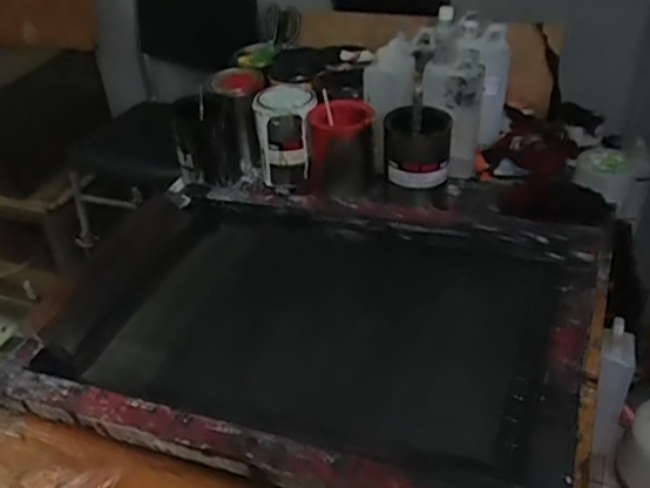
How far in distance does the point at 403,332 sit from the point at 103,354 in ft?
1.286

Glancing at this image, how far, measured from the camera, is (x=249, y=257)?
0.984 meters

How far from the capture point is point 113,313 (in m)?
0.874

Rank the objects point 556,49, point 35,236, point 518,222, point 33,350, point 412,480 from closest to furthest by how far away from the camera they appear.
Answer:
1. point 412,480
2. point 33,350
3. point 518,222
4. point 556,49
5. point 35,236

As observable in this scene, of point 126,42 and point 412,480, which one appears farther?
point 126,42

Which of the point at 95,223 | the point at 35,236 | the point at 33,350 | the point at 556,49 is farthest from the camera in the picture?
the point at 35,236

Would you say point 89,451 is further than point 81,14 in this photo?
No

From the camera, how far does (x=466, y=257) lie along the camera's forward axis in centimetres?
88.8

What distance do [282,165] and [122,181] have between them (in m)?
0.448

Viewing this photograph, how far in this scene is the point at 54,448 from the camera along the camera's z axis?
728mm

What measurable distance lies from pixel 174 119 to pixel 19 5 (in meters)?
0.776

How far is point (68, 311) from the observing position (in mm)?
832

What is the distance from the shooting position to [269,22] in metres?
1.241

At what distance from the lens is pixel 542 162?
3.623 feet

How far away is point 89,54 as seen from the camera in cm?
155.4

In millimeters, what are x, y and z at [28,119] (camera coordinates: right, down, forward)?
(-676, -285, 1495)

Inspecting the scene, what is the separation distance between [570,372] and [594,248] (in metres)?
0.260

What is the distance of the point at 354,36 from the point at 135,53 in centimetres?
60.3

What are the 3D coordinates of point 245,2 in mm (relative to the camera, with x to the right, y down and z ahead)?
(-154, -468, 1271)

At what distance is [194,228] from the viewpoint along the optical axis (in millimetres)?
1004

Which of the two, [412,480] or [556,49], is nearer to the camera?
[412,480]

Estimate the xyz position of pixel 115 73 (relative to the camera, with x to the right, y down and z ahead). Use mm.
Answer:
(-515, -420, 1609)

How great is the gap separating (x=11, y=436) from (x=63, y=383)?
0.082 m
